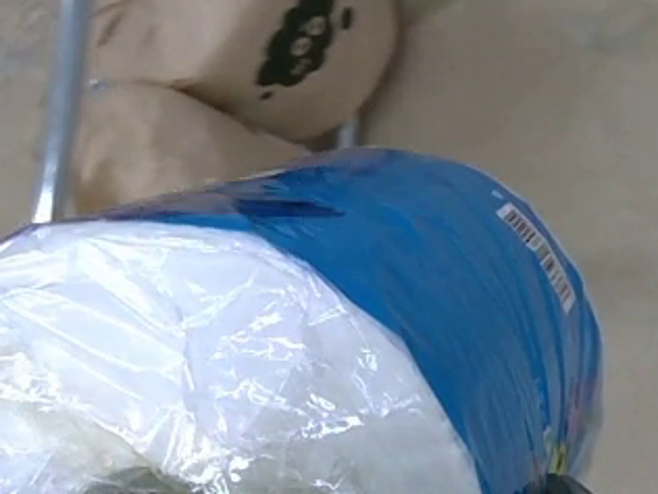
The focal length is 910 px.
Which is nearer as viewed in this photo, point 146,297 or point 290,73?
point 146,297

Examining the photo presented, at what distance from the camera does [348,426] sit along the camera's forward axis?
115mm

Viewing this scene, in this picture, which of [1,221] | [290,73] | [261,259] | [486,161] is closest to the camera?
[261,259]

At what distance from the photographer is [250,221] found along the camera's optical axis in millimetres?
126

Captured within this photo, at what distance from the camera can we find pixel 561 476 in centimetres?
13.2

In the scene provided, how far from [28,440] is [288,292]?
0.149 feet

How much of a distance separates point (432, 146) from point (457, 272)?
29.5cm

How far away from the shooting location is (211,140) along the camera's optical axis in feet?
1.104

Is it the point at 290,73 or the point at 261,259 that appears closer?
the point at 261,259

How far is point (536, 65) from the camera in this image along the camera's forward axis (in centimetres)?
40.1

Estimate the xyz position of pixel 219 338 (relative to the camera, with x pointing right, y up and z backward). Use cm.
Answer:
(-1.4, -1.2, -12.2)

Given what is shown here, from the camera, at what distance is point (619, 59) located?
0.379 m

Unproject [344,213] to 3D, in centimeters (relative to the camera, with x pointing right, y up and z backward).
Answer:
(0.3, 0.5, -13.7)

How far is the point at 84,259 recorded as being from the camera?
0.429ft

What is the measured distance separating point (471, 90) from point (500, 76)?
1.6cm

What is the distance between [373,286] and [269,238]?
0.015 metres

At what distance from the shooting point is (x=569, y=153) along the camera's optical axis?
387 mm

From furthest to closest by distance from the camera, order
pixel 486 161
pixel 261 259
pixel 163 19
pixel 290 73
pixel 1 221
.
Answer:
pixel 1 221 > pixel 486 161 > pixel 290 73 > pixel 163 19 > pixel 261 259

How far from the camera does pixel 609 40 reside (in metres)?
0.382

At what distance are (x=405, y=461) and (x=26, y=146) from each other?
20.75 inches

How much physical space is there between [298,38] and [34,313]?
0.247m

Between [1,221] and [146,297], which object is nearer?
[146,297]

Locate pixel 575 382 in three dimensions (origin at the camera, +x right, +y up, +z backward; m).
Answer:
(0.044, -0.024, -0.158)
